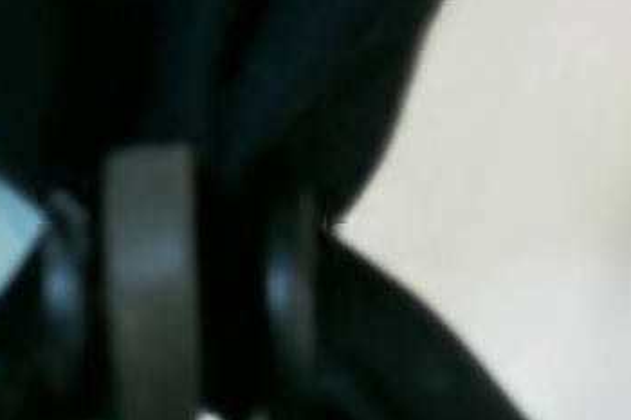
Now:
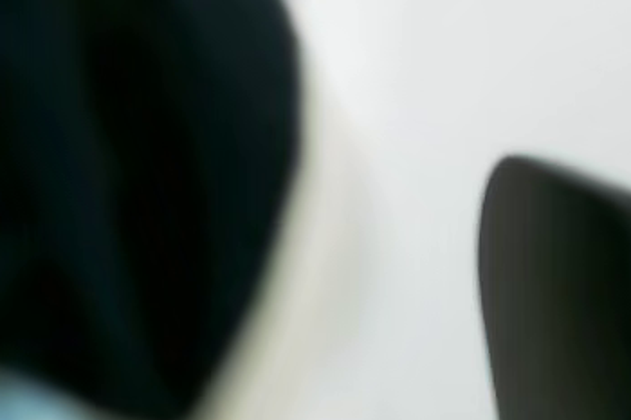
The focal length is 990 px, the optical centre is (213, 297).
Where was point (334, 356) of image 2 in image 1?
out of view
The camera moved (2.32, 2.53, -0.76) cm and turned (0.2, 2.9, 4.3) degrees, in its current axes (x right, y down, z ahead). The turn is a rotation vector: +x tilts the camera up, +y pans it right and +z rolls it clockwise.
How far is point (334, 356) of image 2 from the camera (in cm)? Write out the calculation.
Match in image 1: out of view, so can't triangulate
Depth ~ 17.6 cm
